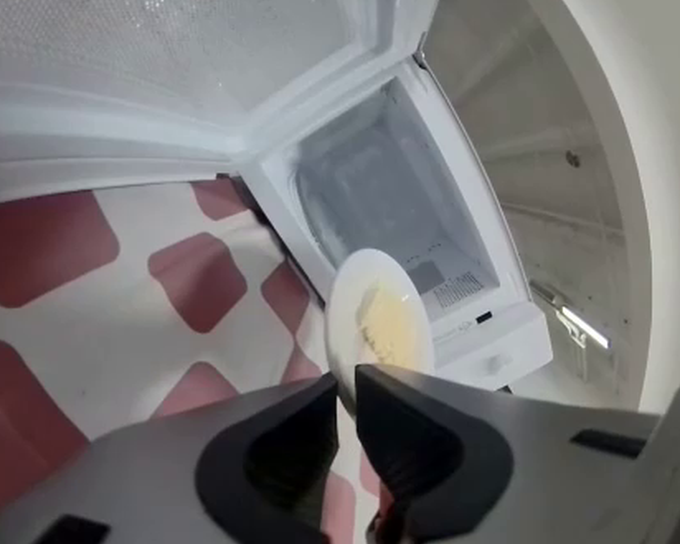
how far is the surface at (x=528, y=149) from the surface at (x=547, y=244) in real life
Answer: roughly 143.0 cm
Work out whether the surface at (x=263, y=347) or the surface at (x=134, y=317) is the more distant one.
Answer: the surface at (x=263, y=347)
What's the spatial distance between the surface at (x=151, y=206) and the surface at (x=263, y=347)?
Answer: roughly 14.2 cm
